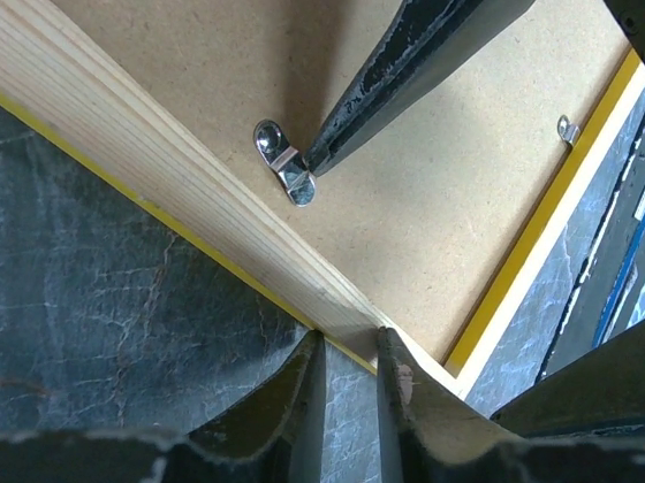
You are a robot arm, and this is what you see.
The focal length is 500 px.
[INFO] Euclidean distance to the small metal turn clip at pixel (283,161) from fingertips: 6 cm
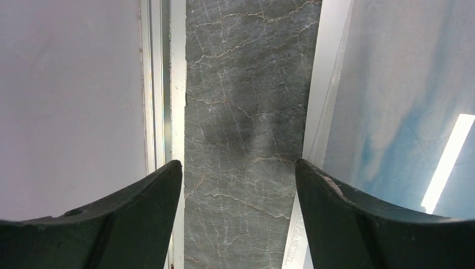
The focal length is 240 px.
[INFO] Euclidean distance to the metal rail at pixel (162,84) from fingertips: 10 cm
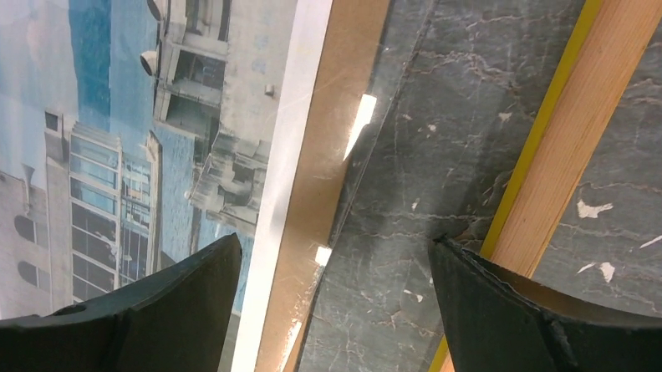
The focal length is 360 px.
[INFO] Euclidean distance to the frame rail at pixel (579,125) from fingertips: 10 cm
